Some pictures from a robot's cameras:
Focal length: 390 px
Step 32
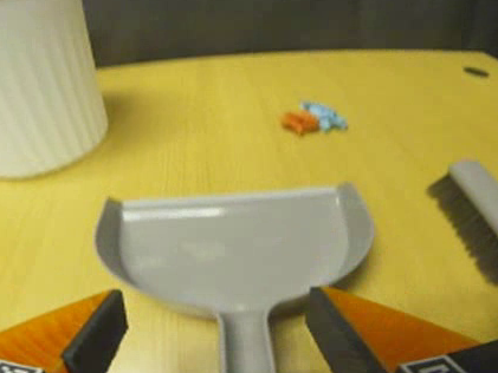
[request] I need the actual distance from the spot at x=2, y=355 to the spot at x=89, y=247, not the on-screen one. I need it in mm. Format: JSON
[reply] {"estimate_mm": 177}
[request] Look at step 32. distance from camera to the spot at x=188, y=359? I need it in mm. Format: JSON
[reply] {"estimate_mm": 187}
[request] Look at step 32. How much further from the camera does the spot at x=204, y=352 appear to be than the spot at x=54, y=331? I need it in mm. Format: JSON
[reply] {"estimate_mm": 93}
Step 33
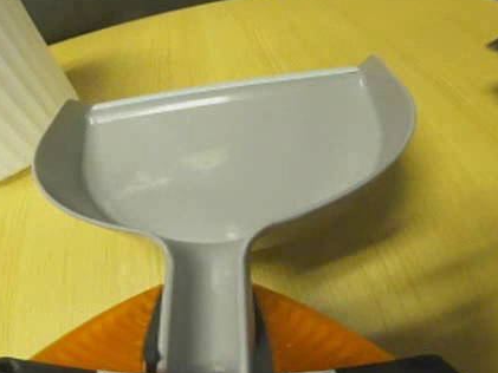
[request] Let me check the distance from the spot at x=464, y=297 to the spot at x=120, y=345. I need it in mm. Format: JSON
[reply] {"estimate_mm": 177}
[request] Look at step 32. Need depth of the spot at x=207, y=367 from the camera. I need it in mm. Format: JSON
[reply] {"estimate_mm": 184}
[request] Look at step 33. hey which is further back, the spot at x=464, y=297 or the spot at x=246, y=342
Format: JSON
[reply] {"estimate": "spot at x=464, y=297"}
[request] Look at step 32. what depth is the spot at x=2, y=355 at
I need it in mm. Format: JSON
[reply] {"estimate_mm": 79}
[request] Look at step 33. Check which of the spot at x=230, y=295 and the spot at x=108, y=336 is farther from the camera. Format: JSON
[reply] {"estimate": "spot at x=230, y=295"}
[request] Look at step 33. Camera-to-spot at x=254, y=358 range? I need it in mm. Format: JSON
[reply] {"estimate_mm": 92}
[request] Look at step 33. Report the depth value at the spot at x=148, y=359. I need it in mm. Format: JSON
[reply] {"estimate_mm": 90}
